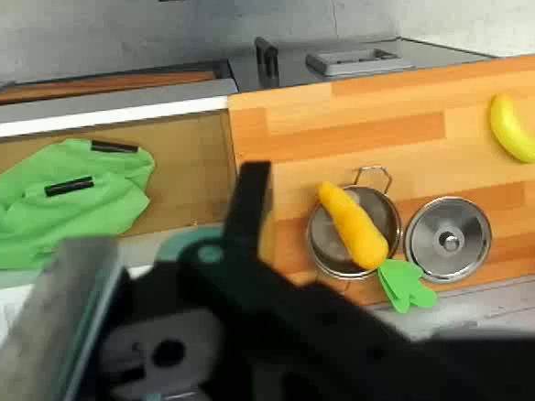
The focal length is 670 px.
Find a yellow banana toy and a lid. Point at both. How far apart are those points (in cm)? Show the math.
Yellow banana toy: pixel (521, 143), depth ≈ 70.8 cm
Lid: pixel (448, 234), depth ≈ 72.9 cm
Gap in the image plane ≈ 12.5 cm
Depth gap = 72.9 - 70.8 = 2.1 cm
Straight-line distance = √(gap in the image plane² + depth gap²) = √(12.5² + 2.1²) = 12.7 cm
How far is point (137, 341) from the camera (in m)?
0.10
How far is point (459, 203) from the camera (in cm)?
72.3
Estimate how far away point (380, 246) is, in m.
0.68
